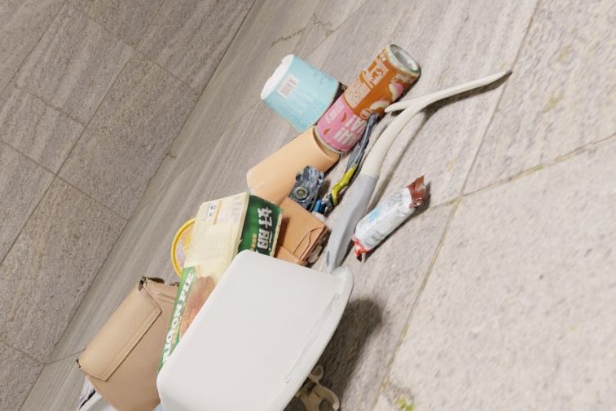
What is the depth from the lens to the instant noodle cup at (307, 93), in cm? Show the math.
Edges: (275, 68), (326, 110)
True span across the view ≈ 10.0 cm
Span in pixels = sqrt((326 - 275)^2 + (110 - 68)^2) = 66 px
Focal length ≈ 750 px
Distance = focal length * true span / span in pixels = 750 * 10.0 / 66 = 113.6 cm
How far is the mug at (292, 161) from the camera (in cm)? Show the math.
Edges: (252, 194), (324, 144)
True span across the view ≈ 12.4 cm
Span in pixels = sqrt((324 - 252)^2 + (194 - 144)^2) = 88 px
Distance = focal length * true span / span in pixels = 750 * 12.4 / 88 = 105.7 cm
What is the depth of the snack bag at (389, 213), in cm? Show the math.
Edges: (352, 249), (425, 184)
True span across the view ≈ 9.8 cm
Span in pixels = sqrt((425 - 352)^2 + (249 - 184)^2) = 98 px
Distance = focal length * true span / span in pixels = 750 * 9.8 / 98 = 75.0 cm
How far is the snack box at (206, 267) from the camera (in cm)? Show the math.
Edges: (202, 205), (163, 366)
True span across the view ≈ 20.5 cm
Span in pixels = sqrt((202 - 163)^2 + (366 - 205)^2) = 166 px
Distance = focal length * true span / span in pixels = 750 * 20.5 / 166 = 92.6 cm
